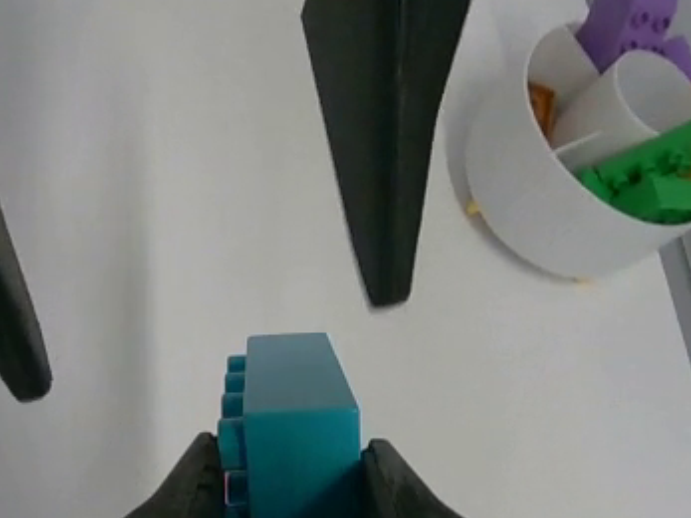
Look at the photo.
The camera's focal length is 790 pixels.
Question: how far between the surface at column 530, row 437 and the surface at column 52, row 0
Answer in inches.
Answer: about 15.4 in

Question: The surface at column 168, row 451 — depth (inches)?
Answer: about 15.1 in

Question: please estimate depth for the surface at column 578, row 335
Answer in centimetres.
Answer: about 52.0 cm

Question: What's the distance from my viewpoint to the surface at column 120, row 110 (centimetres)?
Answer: about 46.3 cm

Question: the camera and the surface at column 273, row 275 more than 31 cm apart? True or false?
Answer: true

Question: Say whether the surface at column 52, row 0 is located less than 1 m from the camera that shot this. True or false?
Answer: true

